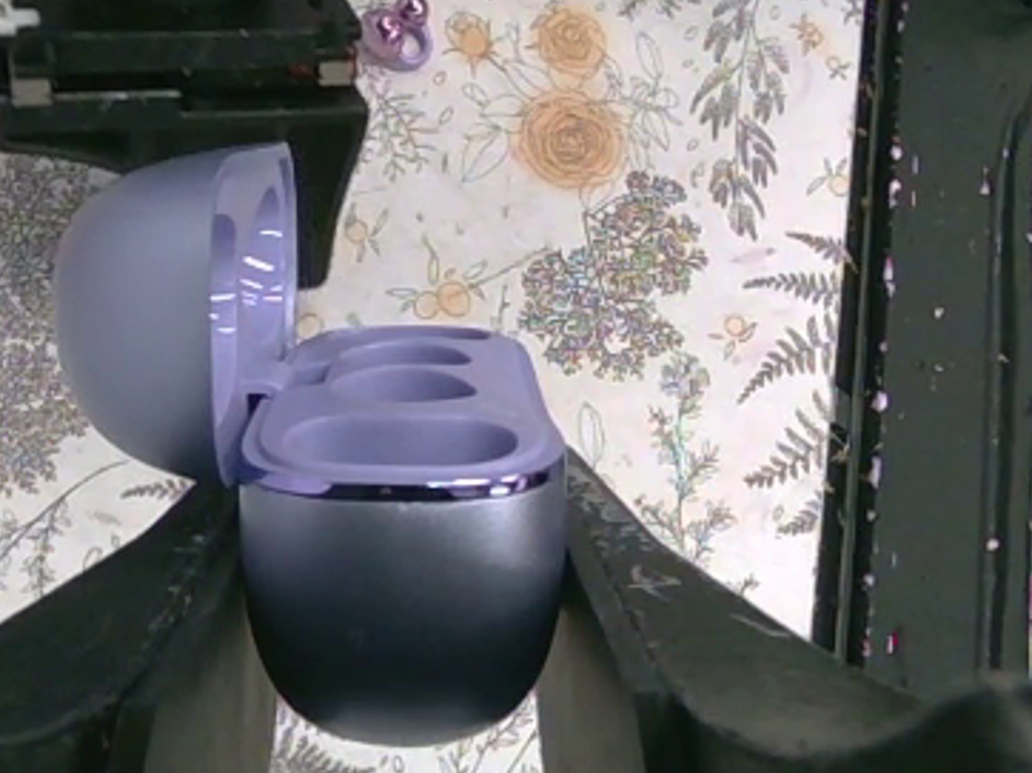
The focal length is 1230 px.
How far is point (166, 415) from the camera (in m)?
0.112
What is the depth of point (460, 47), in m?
0.465
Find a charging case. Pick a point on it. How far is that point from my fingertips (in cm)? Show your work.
Where the fingertips would meet: pixel (406, 470), depth: about 14.9 cm
Charging case: pixel (380, 432), depth: about 10.2 cm
Ahead = object depth - fingertip depth = 10.2 - 14.9 = -4.7 cm
Right of the fingertips: about -0.1 cm
Down from the fingertips: about -0.9 cm
Total distance = sqrt(ahead^2 + right^2 + down^2) = sqrt((-4.7)^2 + (-0.1)^2 + (-0.9)^2) = 4.8 cm
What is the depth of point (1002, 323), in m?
0.453
